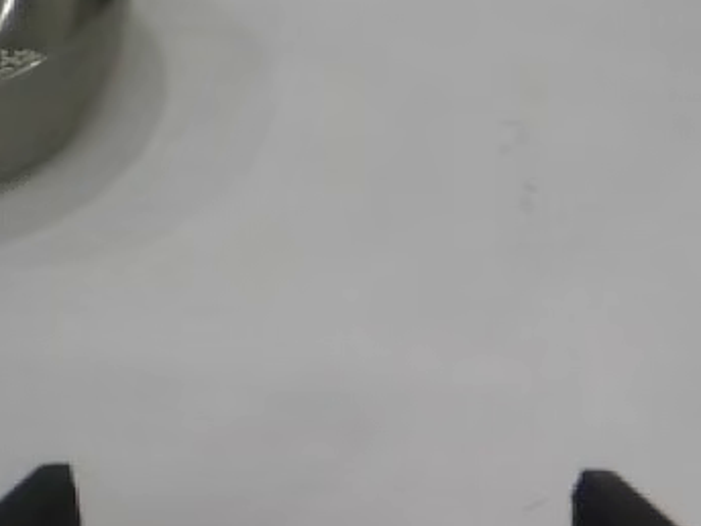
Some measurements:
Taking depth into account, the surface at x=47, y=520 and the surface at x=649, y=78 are 19.0 in apart.
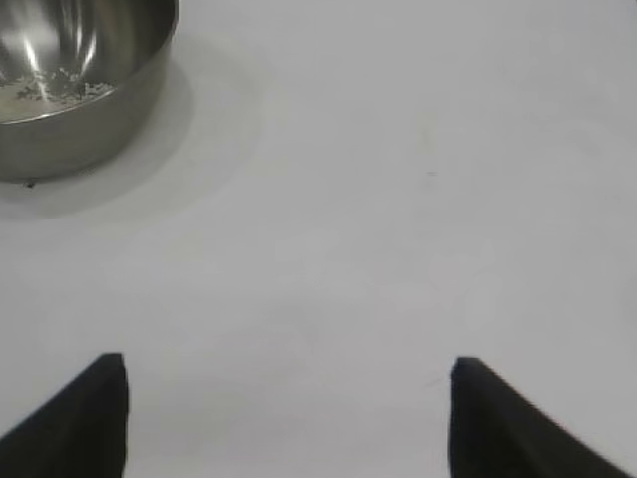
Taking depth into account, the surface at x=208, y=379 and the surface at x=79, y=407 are 10.9 in apart.
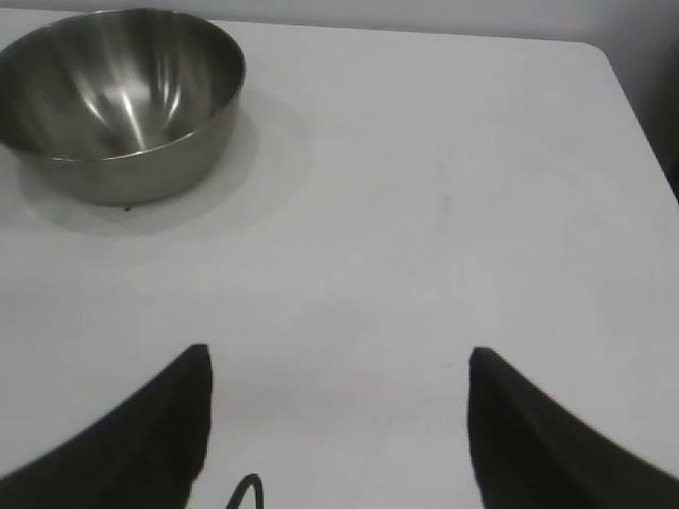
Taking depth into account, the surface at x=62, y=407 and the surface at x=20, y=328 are 3.0 in apart.
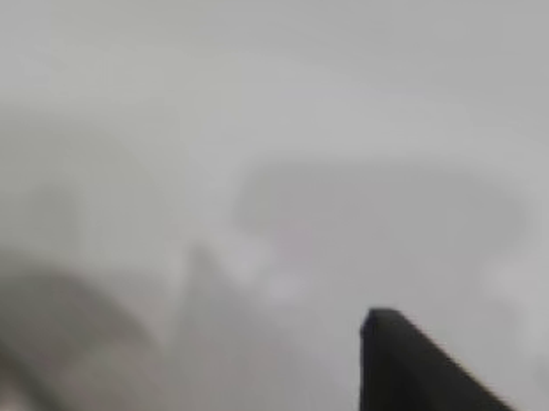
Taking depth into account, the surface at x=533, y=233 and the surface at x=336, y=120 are 3.1 in apart.
